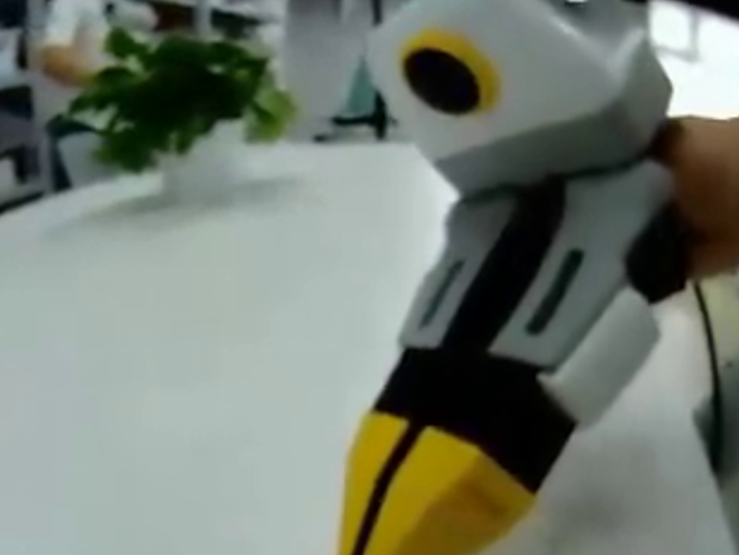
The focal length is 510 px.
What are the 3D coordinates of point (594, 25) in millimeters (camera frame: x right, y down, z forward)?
(59, -70, 113)

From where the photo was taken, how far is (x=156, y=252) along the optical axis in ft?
1.675

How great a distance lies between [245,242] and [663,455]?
44.0 centimetres

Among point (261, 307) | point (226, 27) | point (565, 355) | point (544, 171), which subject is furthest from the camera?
point (226, 27)

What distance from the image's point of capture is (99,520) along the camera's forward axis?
0.161 metres

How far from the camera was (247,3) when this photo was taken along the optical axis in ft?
12.396

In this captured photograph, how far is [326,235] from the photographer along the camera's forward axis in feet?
1.811

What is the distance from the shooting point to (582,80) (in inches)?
4.30

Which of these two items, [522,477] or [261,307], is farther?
[261,307]

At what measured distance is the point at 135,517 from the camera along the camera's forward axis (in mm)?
164

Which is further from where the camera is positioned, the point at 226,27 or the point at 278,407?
the point at 226,27

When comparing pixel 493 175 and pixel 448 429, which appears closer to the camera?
pixel 448 429

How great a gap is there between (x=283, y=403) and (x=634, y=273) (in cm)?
18.4

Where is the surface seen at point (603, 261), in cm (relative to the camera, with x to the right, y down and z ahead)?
(5.4, -0.6, 11.0)

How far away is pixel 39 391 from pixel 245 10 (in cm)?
410.9

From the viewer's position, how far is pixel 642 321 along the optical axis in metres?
0.103

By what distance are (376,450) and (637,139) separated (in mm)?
108

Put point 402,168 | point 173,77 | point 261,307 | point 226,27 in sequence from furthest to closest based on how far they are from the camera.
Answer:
point 226,27 → point 402,168 → point 173,77 → point 261,307

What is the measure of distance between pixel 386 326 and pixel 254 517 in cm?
18.1

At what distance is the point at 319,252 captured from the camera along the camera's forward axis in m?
0.494

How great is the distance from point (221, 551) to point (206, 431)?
75 millimetres

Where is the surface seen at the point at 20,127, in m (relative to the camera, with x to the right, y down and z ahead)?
(-1.902, -0.983, 2.322)

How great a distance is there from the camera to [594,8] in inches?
4.57
